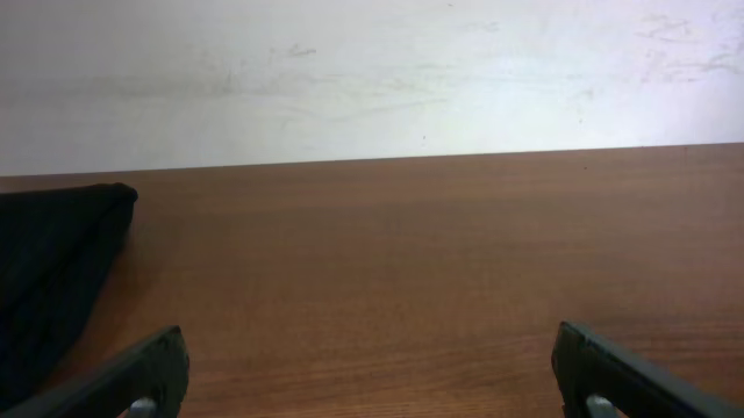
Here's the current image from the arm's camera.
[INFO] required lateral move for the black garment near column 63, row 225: left
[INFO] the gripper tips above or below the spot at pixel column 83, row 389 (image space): above
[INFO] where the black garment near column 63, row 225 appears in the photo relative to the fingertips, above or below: above
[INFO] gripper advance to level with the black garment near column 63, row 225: 0.216 metres
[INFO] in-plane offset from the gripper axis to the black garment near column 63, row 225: 0.270 metres left; 0.085 metres down
